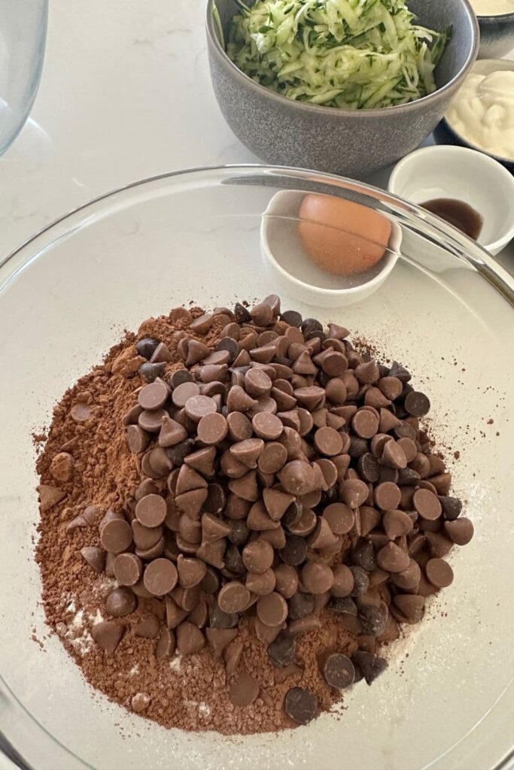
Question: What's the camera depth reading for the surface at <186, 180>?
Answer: about 513mm

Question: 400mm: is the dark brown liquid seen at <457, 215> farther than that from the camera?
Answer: yes

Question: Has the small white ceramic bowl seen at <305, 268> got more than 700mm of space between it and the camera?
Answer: no

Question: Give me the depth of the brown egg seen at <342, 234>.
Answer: about 522mm

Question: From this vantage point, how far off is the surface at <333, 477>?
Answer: about 436mm

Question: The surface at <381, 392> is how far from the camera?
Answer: about 476mm

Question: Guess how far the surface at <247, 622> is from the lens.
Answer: about 429mm

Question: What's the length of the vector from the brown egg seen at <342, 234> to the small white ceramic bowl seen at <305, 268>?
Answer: about 28mm

